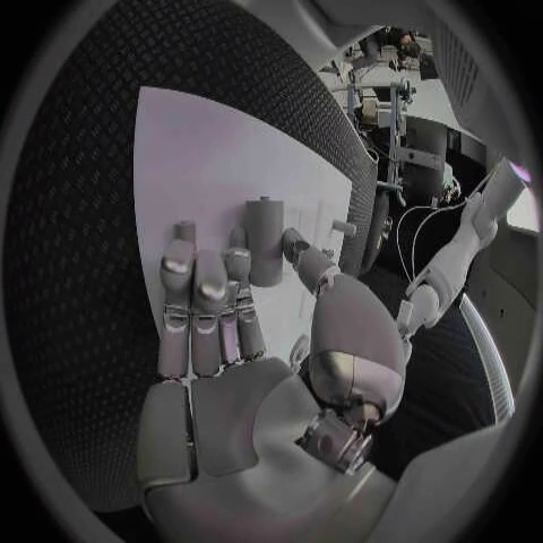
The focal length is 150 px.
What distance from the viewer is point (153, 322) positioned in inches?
4.07

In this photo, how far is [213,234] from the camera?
0.392 feet

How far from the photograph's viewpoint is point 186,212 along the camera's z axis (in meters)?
0.099

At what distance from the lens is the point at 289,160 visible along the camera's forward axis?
0.500ft

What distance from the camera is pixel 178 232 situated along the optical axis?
0.292 feet

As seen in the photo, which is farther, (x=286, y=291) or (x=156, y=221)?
(x=286, y=291)

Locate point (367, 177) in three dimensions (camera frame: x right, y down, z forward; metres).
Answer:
(0.325, -0.246, 0.396)

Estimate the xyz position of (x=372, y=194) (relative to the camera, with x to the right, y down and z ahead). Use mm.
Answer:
(435, -255, 508)

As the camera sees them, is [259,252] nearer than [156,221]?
No

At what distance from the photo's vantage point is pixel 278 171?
0.484 ft

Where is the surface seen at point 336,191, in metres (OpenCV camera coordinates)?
(0.129, -0.119, 0.252)

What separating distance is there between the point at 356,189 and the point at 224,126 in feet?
1.255

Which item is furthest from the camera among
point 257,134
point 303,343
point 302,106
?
point 303,343

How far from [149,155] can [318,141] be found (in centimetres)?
20.9

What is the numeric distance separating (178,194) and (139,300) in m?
0.072

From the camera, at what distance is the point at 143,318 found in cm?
9.6

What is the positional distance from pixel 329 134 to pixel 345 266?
12.78 inches

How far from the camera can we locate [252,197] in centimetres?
13.6

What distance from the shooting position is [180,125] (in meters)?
0.076

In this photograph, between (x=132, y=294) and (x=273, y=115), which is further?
(x=273, y=115)

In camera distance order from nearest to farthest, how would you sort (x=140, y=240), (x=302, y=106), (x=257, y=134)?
(x=140, y=240) → (x=257, y=134) → (x=302, y=106)

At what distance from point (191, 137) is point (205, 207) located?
4.5 cm
